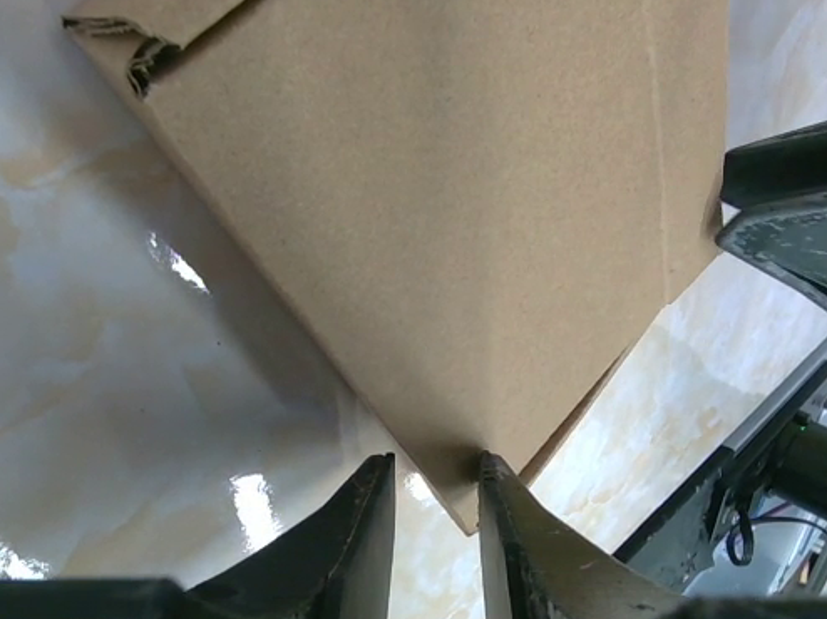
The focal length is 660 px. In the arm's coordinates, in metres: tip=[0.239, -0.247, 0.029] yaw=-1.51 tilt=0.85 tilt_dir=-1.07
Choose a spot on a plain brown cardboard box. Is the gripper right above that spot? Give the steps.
Plain brown cardboard box: at (467, 173)
Spot straight below the gripper: (434, 471)
Gap right in the picture: about -0.002 m
Gap up in the picture: about 0.068 m
Picture right, in the arm's axes = (cos(yaw), sin(yaw)) = (cos(-1.51), sin(-1.51)) = (0.061, -0.998)
Picture up, in the arm's axes = (-sin(yaw), cos(yaw)) = (0.998, 0.061)
Move = gap right * picture right + gap up * picture up = -0.002 * (0.061, -0.998) + 0.068 * (0.998, 0.061) = (0.068, 0.006) m
Goal = tip + move = (0.239, -0.247) + (0.068, 0.006) = (0.307, -0.241) m
Length of the move = sqrt(0.068^2 + 0.006^2) = 0.068 m
Lined up (within 0.02 m)? 0.068 >= 0.02, so no
